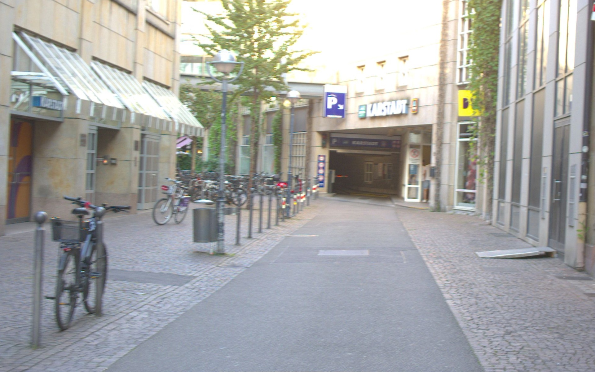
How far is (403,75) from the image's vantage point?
43.8m

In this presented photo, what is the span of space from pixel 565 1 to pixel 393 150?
34290mm

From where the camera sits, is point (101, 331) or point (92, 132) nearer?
point (101, 331)

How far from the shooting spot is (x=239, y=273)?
15.9 metres

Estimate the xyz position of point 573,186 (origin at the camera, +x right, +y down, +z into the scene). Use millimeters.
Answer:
(4690, 72, 17923)

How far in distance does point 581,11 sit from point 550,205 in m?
3.86

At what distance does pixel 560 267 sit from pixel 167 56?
1784cm

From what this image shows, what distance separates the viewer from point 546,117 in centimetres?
2142

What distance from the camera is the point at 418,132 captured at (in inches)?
1790

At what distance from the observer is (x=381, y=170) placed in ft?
194

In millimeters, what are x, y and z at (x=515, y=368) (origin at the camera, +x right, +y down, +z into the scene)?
(1707, 1434, 8227)

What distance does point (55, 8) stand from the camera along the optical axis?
2146cm

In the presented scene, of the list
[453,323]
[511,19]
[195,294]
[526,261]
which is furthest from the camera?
[511,19]

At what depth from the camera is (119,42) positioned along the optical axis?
26422 mm

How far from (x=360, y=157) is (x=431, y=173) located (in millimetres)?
17258

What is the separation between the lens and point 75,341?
893cm

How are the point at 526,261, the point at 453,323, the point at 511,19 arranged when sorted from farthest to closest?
the point at 511,19
the point at 526,261
the point at 453,323

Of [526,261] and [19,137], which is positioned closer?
[526,261]

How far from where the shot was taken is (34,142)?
2360cm

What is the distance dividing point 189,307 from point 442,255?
8.08m

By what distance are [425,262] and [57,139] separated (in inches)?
397

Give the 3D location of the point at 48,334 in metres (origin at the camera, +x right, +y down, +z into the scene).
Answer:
(-1.97, 1.20, 8.46)

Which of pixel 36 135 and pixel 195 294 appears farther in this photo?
pixel 36 135
